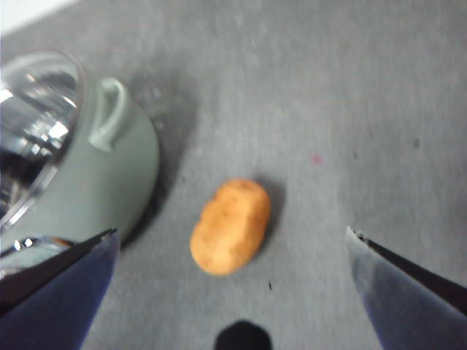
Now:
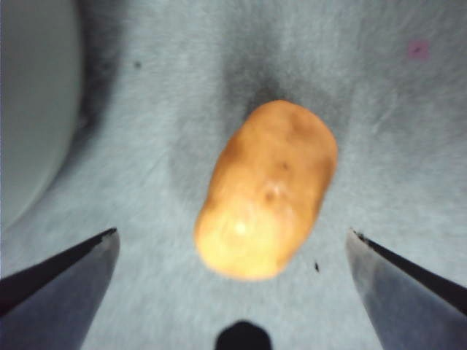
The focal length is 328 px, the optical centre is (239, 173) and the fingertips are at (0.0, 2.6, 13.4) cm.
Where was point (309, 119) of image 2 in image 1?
[251, 184]
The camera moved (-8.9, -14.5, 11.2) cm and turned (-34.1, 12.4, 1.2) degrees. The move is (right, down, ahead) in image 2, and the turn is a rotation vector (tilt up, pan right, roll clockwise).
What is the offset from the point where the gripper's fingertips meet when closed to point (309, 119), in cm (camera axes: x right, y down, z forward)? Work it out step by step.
Match in image 1: (251, 184)
Lens distortion: small
Without the rotation = (251, 184) rotated by (34.1, -12.4, -1.2) degrees = (170, -36)
Disparity in y = -36 − 119 = -155 px
Pixels from centre = -36 − 173 = -209 px
Depth = (focal length × move down − pixels from centre × move ahead) ÷ disparity = (328 × (-14.5) − (-209) × 11.2) ÷ (-155) = (-4756 − (-2340.8)) ÷ (-155) = -2415.2 ÷ (-155) = 15.6 cm
Right of the camera = (x − centre x) × depth ÷ focal length = (309 − 239) × 15.6 ÷ 328 = 3.3 cm
Down from the camera = (y − centre y) × depth ÷ focal length = (119 − 173) × 15.6 ÷ 328 = -2.6 cm
Offset = (right, down, depth) − fingertips = (3.3, -2.6, 15.6) − (0.0, 2.6, 13.4) = (3.3, -5.2, 2.2) cm
Would the fingertips close on that exact spot? no
